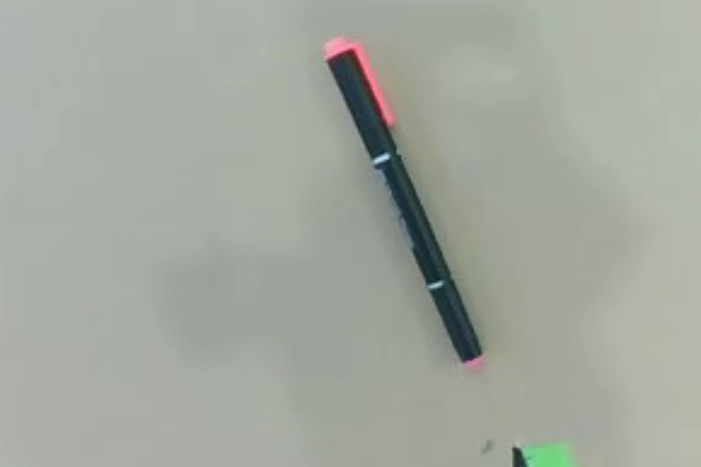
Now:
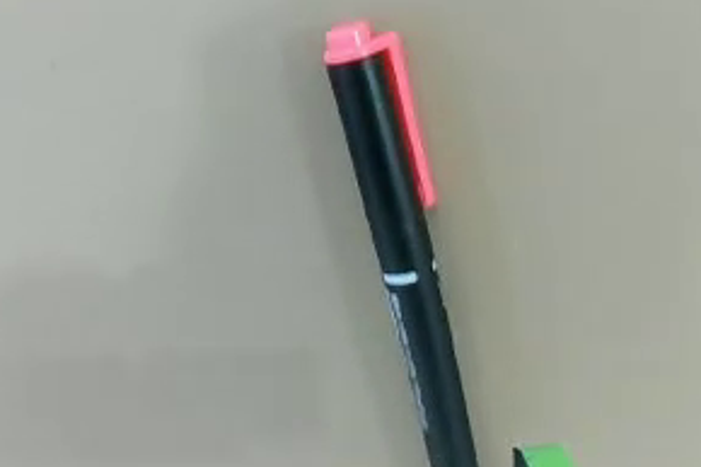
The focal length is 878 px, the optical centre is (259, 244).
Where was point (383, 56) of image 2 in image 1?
[352, 52]
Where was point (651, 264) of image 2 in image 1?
[515, 137]
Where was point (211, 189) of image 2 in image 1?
[281, 146]
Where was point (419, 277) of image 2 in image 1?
[390, 156]
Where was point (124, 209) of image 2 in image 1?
[237, 167]
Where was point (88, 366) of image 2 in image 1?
[224, 268]
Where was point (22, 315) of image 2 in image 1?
[183, 245]
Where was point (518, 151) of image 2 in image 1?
[430, 92]
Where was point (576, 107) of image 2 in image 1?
[453, 64]
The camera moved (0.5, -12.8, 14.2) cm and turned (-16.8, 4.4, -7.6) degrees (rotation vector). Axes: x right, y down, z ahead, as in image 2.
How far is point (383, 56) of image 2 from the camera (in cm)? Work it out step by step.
In image 1: (352, 52)
Lens distortion: small
Without the rotation = (352, 52) rotated by (16.8, -4.4, 7.6) degrees = (336, -230)
Shift in y = -230 - 56 = -286 px
Pixels from centre = -230 - 244 = -474 px
Depth = (focal length * move down - pixels from centre * move ahead) / shift = (878 * (-12.8) - (-474) * 14.2) / (-286) = (-11238.4 - (-6730.8)) / (-286) = -4507.6 / (-286) = 15.8 cm
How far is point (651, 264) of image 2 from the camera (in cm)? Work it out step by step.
In image 1: (515, 137)
Lens distortion: too large to triangulate
Depth ~ 16.8 cm
